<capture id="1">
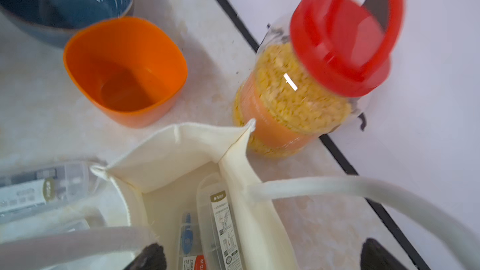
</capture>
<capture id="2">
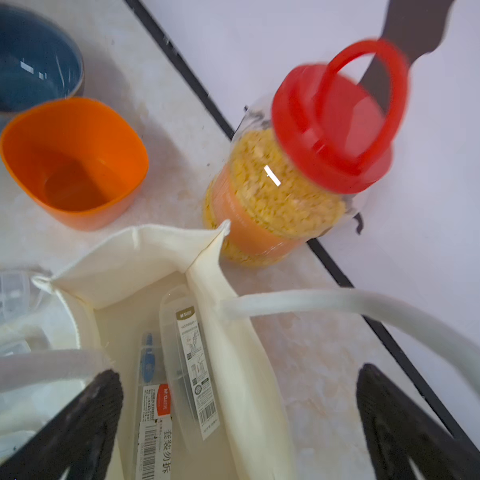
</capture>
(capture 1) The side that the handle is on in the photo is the right.
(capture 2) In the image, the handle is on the right.
